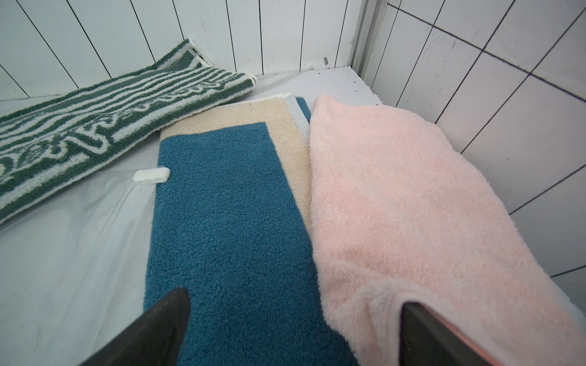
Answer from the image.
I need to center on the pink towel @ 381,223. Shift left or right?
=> Right, that's it.
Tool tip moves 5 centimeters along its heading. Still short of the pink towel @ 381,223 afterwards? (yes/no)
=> Yes.
